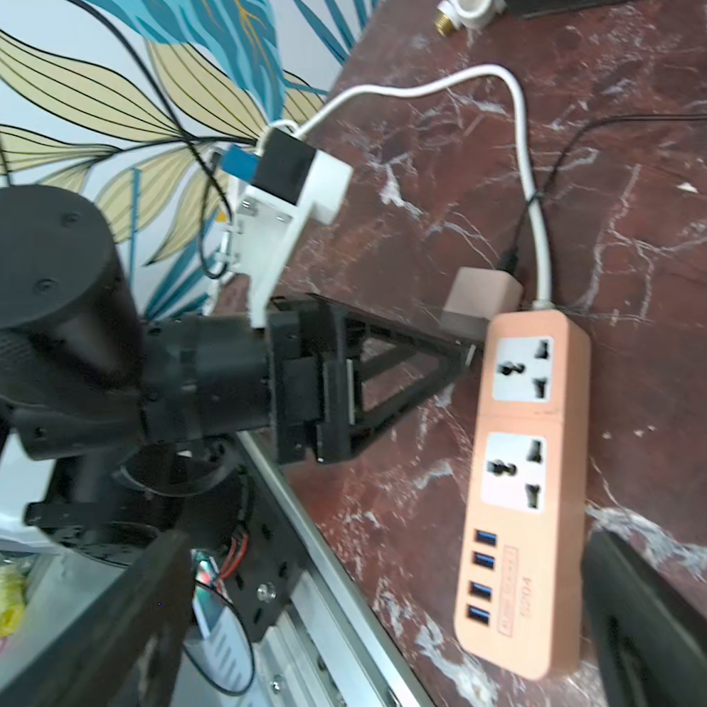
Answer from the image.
fingertip approach offset of the power strip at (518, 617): 7 cm.
hand lateral shift for the power strip: Right 6 cm.
wrist-cam vertical offset from the gripper axis to the power strip: Down 14 cm.
